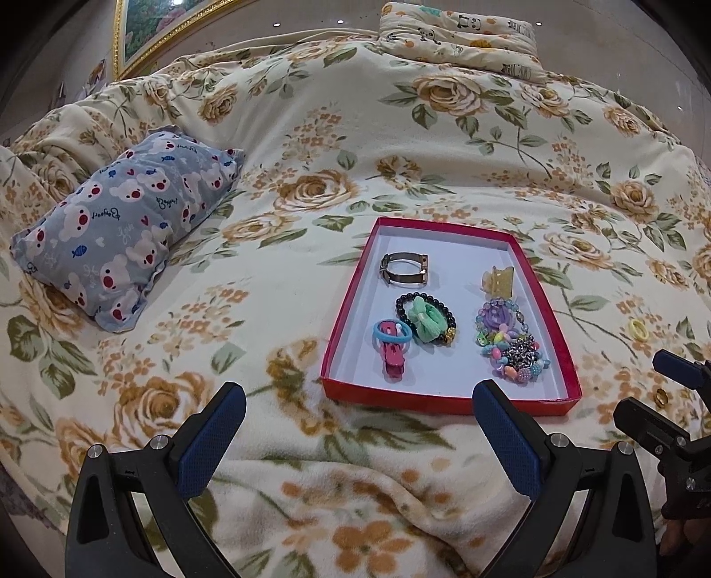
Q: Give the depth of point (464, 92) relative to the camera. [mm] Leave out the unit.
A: 461
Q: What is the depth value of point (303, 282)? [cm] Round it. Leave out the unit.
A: 35
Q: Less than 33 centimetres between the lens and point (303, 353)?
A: Yes.
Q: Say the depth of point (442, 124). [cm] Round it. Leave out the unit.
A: 50
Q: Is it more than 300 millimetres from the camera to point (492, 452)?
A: No.
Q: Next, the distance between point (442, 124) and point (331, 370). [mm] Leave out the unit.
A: 580
